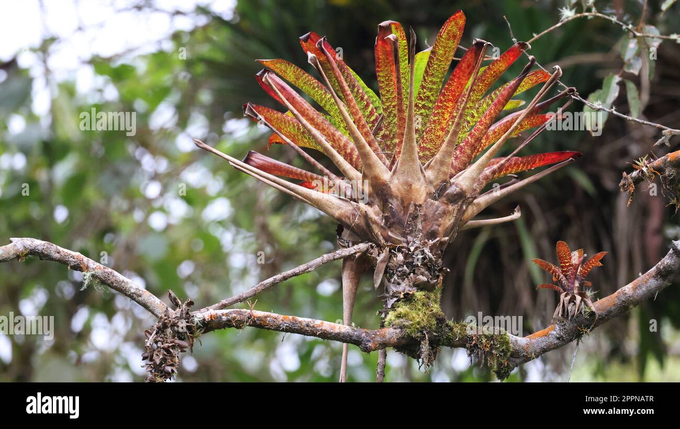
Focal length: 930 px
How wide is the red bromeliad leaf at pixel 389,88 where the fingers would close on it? That'd be about 0.04 meters.
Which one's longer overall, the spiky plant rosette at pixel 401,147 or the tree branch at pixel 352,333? It'd be the tree branch.
